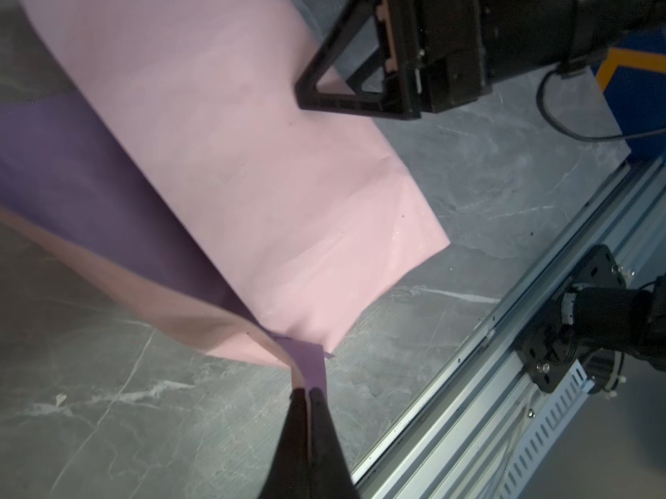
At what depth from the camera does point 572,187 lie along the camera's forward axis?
402 millimetres

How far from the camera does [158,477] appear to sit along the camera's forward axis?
198mm

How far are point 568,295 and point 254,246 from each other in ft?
1.27

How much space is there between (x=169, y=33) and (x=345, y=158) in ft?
0.41

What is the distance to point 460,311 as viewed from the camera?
317 millimetres

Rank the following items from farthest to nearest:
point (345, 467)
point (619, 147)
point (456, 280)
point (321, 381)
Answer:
1. point (619, 147)
2. point (456, 280)
3. point (321, 381)
4. point (345, 467)

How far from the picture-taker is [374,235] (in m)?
0.20

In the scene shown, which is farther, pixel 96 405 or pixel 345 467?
pixel 96 405

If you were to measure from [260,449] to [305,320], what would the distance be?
12.9 cm

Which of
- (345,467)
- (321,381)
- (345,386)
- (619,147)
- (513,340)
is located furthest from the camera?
(619,147)

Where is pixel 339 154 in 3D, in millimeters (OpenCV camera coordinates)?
(3, -59, 186)

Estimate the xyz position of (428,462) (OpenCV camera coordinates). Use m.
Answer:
(0.093, 0.197, 0.291)

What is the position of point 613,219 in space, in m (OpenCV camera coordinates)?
(0.391, -0.040, 0.431)

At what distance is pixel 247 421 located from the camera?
0.22 m

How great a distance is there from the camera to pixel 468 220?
330mm

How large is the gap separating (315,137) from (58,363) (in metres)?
0.23

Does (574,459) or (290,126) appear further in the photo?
(574,459)

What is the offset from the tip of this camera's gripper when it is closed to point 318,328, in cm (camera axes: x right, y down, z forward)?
(-0.1, -0.2, 8.8)

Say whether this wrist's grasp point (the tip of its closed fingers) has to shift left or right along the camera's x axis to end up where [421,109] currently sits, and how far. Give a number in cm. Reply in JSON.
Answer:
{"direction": "right", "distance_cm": 5.4}

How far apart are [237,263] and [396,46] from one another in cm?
13.0

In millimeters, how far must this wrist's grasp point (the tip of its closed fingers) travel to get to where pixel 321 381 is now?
34

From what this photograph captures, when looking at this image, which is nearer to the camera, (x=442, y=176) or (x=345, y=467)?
(x=345, y=467)

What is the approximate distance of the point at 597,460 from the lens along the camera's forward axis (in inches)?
14.98

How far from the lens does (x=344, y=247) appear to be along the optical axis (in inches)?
7.30

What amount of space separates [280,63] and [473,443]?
37.8cm

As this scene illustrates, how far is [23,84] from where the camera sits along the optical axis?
0.592ft

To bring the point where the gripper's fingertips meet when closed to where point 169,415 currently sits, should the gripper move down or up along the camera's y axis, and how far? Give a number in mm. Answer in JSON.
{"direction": "down", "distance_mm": 68}
